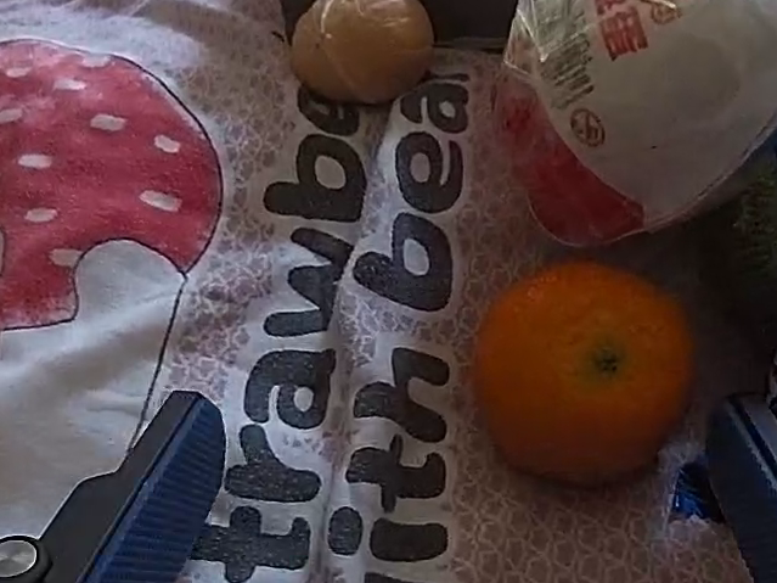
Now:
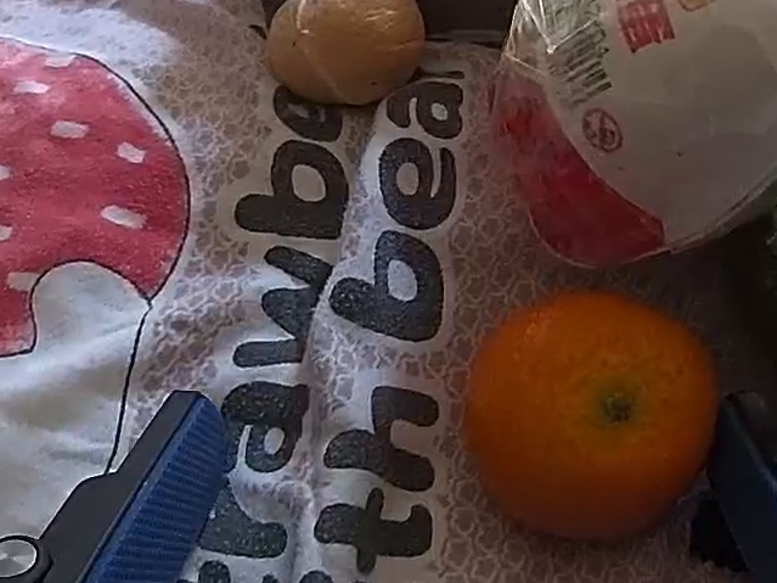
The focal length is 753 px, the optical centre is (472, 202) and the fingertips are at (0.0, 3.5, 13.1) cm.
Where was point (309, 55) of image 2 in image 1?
[331, 57]
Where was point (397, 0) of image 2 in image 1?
[409, 9]
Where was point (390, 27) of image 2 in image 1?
[405, 33]
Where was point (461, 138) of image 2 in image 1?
[467, 133]
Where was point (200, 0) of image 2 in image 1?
[223, 8]
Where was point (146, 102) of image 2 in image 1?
[179, 99]
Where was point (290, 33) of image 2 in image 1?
[313, 37]
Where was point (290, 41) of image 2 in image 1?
[313, 45]
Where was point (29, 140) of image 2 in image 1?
[70, 132]
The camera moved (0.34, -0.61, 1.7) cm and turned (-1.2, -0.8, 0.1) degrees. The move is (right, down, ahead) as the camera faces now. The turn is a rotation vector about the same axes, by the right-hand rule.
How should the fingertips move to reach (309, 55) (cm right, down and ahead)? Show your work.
Match in image 1: (331, 57)
Lens distortion: small
With the camera's turn undone = (331, 57) rotated by (1.2, 0.8, -0.1) degrees = (341, 41)
Shift in x = 341 - 309 = 32 px
Pixels from centre = 341 - 472 = -131 px
Depth = (focal length · move right - pixels from centre · move ahead) / shift = (753 · 0.34 - (-131) · 1.7) / 32 = (256.02 - (-222.7)) / 32 = 478.72 / 32 = 15.0 cm
Right of the camera ≈ -3.4 cm
Down from the camera ≈ -3.0 cm
Offset = (right, down, depth) - fingertips = (-3.4, -3.0, 15.0) - (0.0, 3.5, 13.1) = (-3.4, -6.5, 1.9) cm
Is that point where the fingertips would close? no
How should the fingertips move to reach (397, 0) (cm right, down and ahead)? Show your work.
Match in image 1: (409, 9)
Lens distortion: small
With the camera's turn undone = (409, 9) rotated by (1.2, 0.8, -0.1) degrees = (419, -8)
Shift in x = 419 - 397 = 22 px
Pixels from centre = 419 - 472 = -53 px
Depth = (focal length · move right - pixels from centre · move ahead) / shift = (753 · 0.34 - (-53) · 1.7) / 22 = (256.02 - (-90.1)) / 22 = 346.12 / 22 = 15.7 cm
Right of the camera = (x - centre x) · depth / focal length = (397 - 472) · 15.7 / 753 = -1.6 cm
Down from the camera = (y - centre y) · depth / focal length = (0 - 202) · 15.7 / 753 = -4.2 cm
Offset = (right, down, depth) - fingertips = (-1.6, -4.2, 15.7) - (0.0, 3.5, 13.1) = (-1.6, -7.7, 2.6) cm
Is that point where the fingertips would close? no
